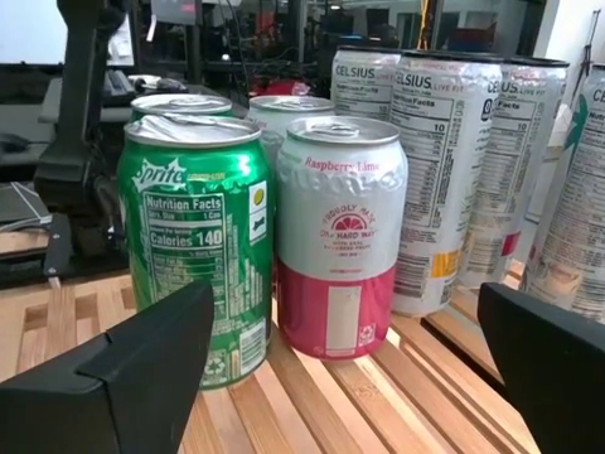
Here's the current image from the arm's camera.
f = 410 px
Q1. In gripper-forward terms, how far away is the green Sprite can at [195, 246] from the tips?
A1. 5.1 cm.

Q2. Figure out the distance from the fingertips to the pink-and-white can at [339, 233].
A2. 7.7 cm.

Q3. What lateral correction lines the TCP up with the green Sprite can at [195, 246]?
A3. Left 5.9 cm.

